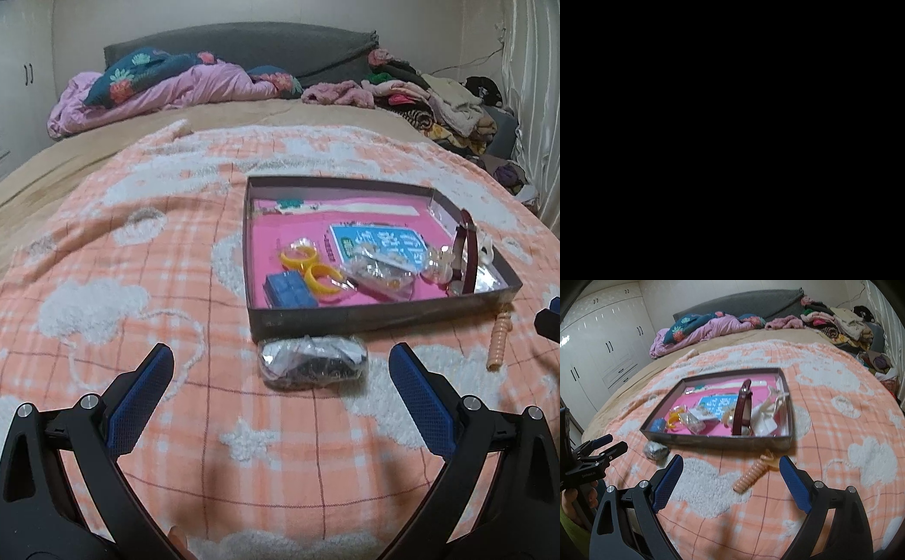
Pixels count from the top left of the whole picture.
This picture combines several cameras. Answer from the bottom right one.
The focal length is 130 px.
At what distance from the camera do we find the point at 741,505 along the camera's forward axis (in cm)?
15.1

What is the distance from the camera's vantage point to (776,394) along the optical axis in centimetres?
21.1

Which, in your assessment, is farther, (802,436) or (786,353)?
(786,353)

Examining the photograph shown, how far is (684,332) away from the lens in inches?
47.34

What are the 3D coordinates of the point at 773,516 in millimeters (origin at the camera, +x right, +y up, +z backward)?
(53, -119, -128)

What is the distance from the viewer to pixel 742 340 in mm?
832

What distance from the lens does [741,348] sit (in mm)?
626

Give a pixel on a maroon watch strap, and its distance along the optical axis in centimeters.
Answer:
(742, 409), 19.6 centimeters

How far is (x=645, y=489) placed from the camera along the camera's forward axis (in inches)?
2.46

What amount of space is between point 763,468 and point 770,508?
58 millimetres

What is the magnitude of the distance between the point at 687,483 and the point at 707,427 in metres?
0.112

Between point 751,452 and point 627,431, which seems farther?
point 627,431

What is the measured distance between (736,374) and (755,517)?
0.336m

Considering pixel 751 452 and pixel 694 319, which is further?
pixel 694 319

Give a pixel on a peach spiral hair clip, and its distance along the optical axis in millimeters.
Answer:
(753, 477), 167 millimeters

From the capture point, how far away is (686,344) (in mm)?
1312

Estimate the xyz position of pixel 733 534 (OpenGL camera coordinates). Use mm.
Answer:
(3, -144, -122)

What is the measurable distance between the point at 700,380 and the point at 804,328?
1.352m

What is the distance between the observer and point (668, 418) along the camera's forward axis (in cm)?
31.6
